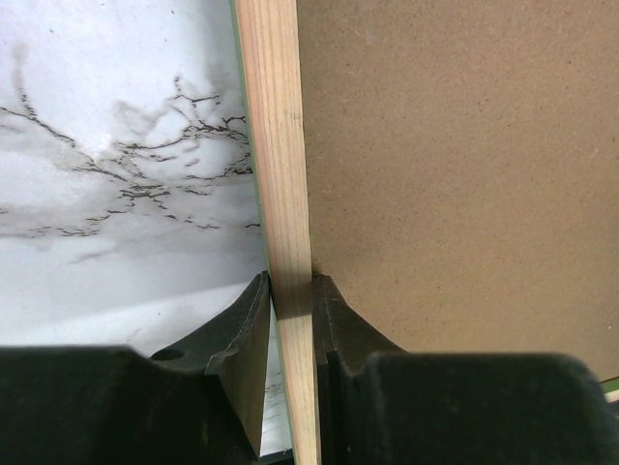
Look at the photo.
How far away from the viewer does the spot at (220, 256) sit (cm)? 14.7 cm.
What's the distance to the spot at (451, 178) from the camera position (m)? 0.153 m.
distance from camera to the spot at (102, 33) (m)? 0.101 m.
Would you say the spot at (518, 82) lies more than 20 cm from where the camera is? No.
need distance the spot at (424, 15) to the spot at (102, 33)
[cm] 9.5 cm.
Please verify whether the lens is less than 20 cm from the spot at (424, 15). Yes.
